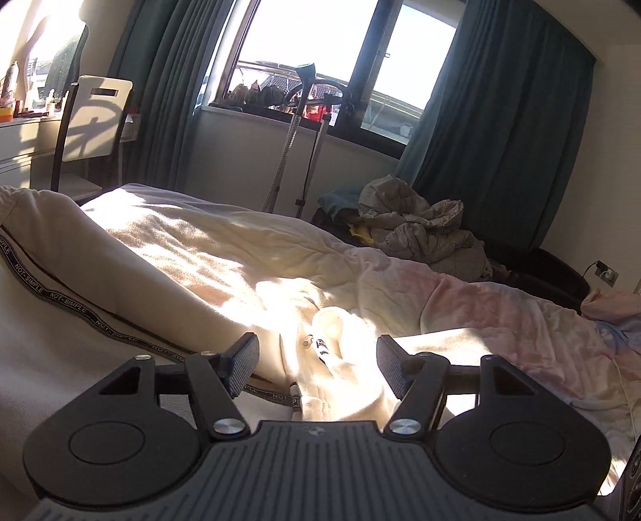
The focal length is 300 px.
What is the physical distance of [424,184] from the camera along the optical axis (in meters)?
1.56

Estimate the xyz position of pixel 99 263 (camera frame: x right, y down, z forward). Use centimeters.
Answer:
(-17.4, -0.3, 19.5)

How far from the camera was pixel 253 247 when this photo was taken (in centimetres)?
45.5

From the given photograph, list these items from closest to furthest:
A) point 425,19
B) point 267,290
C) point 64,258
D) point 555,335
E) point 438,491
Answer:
1. point 438,491
2. point 64,258
3. point 267,290
4. point 555,335
5. point 425,19

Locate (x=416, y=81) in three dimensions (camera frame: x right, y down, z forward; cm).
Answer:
(61.0, -113.8, 151.5)

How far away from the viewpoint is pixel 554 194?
155.8cm

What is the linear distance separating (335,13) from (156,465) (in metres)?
2.07

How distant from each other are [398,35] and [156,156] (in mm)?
1617

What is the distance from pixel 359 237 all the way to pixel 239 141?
0.86 m

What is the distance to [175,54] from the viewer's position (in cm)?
120.7

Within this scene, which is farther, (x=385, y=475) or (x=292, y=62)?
(x=292, y=62)

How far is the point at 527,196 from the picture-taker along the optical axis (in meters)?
1.59

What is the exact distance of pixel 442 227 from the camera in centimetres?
124.6

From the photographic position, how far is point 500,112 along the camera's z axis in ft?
4.46

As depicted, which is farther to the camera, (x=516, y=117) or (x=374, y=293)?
(x=516, y=117)

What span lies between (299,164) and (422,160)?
0.66 metres

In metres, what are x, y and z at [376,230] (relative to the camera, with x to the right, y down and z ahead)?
(0.259, -0.162, 1.283)

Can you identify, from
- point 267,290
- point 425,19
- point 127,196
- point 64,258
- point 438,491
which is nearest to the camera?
point 438,491

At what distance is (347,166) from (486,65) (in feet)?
3.53

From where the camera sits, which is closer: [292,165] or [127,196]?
[127,196]

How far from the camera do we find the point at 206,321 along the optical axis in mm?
222

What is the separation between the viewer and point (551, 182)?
152.9 centimetres

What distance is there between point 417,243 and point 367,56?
116.2 cm
